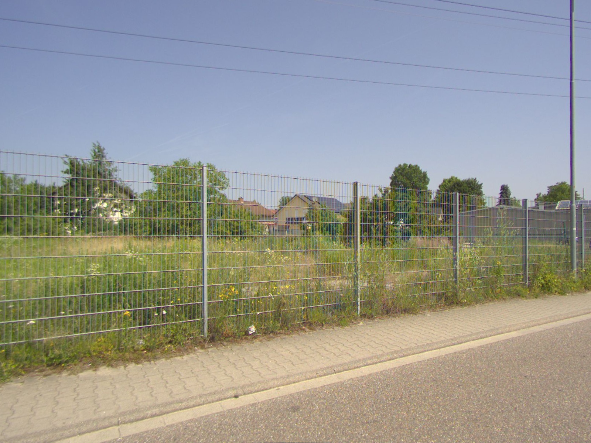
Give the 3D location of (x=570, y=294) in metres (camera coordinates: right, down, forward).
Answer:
(6.04, 1.54, 8.00)

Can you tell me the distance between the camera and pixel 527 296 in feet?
24.8

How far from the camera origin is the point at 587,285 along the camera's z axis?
899cm

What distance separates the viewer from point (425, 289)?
6748mm

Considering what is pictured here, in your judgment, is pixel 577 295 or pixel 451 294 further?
pixel 577 295

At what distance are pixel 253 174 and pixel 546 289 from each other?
747 cm

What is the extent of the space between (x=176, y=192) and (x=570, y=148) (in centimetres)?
2414

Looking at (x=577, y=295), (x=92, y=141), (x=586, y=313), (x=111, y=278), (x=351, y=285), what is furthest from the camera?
(x=92, y=141)

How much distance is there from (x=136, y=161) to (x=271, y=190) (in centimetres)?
175

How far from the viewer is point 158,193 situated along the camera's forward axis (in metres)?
27.6

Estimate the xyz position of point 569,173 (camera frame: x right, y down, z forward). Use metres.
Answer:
(6.87, -1.16, 9.14)

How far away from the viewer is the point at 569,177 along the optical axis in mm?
9197

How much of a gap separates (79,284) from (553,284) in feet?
31.4

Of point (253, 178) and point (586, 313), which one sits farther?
point (586, 313)

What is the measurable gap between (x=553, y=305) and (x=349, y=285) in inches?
165

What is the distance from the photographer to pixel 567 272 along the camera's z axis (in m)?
9.28

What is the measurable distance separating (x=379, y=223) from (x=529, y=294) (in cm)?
984

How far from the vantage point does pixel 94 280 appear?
4883 mm

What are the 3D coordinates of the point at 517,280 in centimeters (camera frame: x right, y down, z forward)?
(510, 130, 836)

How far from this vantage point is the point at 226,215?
25.6 meters

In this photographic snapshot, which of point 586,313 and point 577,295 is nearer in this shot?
point 586,313

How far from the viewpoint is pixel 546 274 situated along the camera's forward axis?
8498mm

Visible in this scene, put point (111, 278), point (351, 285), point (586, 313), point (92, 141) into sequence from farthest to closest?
point (92, 141) > point (586, 313) > point (351, 285) > point (111, 278)
